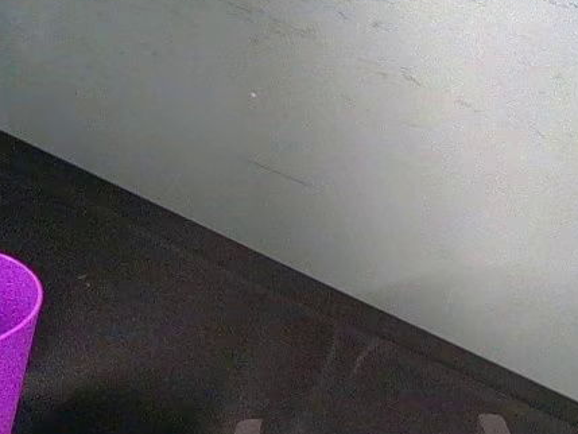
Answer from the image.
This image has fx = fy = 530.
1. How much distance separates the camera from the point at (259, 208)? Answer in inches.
about 31.5 in
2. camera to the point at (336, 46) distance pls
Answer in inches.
about 26.6 in
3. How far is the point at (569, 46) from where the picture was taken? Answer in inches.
about 22.5 in
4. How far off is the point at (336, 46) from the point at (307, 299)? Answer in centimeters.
about 38.8 cm
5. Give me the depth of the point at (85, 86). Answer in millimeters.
about 850 mm
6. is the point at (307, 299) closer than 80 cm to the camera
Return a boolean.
true
